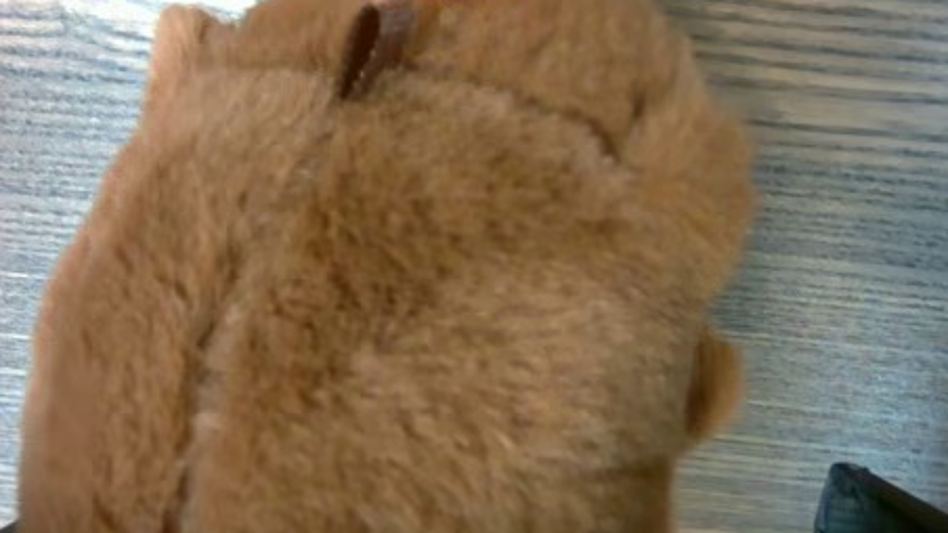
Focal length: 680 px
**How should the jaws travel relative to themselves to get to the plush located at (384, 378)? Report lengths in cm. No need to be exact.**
Left 1 cm, then up 3 cm, then back 2 cm

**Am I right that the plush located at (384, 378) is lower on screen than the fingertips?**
No

